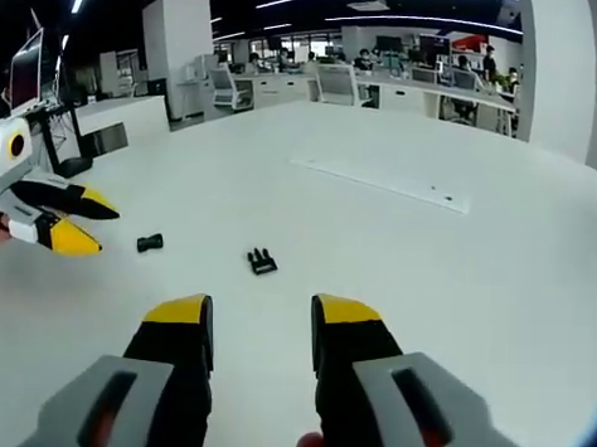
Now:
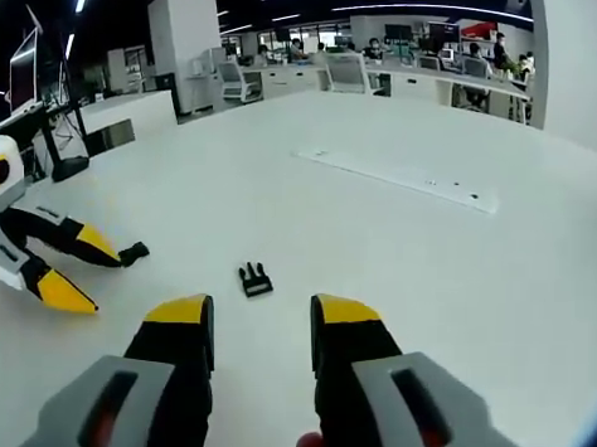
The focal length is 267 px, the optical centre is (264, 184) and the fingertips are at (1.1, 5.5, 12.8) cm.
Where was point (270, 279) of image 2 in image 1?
[274, 261]
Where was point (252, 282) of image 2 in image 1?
[260, 263]
